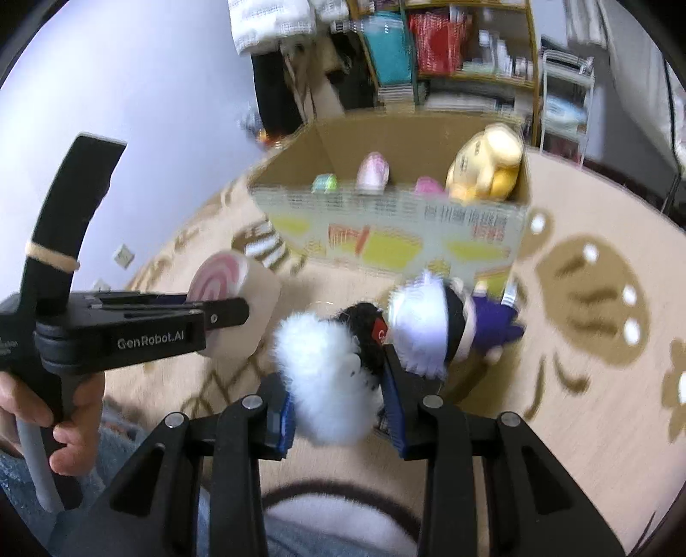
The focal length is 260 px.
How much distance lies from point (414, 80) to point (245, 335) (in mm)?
1056

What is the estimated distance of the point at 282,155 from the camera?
0.267 m

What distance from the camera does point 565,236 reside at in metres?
0.220

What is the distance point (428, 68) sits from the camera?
0.720 m

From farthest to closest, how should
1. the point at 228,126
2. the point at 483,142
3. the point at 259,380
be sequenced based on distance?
the point at 228,126 > the point at 259,380 > the point at 483,142

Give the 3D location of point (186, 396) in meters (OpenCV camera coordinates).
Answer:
(-0.179, 0.130, 0.248)

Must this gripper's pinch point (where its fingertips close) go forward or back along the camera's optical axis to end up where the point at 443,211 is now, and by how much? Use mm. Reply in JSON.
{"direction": "forward", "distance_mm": 33}

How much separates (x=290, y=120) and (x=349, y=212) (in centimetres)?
109.1

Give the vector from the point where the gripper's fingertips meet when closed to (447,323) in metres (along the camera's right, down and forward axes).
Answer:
(0.074, -0.009, 0.047)

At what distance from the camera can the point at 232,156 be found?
3.773 ft

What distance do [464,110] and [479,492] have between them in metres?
1.149

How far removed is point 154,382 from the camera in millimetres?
269

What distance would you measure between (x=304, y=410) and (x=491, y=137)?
0.737ft

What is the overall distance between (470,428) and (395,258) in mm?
184

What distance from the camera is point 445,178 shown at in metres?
0.286

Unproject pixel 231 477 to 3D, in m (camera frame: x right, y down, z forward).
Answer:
(-0.025, 0.044, 0.045)

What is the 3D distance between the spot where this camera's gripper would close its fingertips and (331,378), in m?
0.043

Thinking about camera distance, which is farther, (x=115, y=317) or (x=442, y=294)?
(x=442, y=294)

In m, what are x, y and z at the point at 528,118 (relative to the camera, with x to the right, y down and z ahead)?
(0.722, -0.642, 0.681)

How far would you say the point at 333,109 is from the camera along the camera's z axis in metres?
1.012

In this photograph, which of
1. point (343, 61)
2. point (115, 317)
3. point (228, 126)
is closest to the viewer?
point (115, 317)

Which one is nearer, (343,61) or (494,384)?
(494,384)

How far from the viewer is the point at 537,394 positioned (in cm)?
15.7

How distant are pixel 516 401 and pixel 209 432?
21.0 cm

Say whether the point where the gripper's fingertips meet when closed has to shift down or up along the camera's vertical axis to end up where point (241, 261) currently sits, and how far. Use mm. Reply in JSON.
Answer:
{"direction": "up", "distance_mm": 53}

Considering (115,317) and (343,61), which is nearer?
(115,317)

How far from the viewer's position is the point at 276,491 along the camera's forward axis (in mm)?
176
